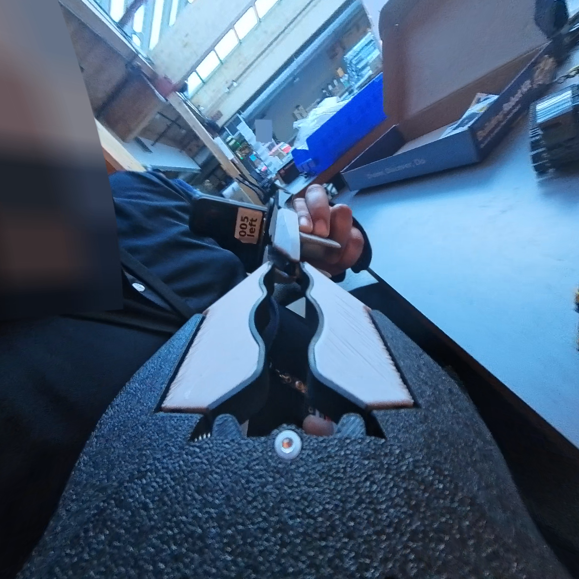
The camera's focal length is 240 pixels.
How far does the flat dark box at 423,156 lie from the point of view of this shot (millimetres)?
Approx. 430 millimetres

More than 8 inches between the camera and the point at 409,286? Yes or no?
Yes

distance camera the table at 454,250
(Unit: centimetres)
Approx. 28.7 centimetres

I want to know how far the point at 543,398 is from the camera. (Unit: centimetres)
Approx. 15.2 centimetres

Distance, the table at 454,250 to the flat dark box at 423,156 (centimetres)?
Approx. 24.0 centimetres

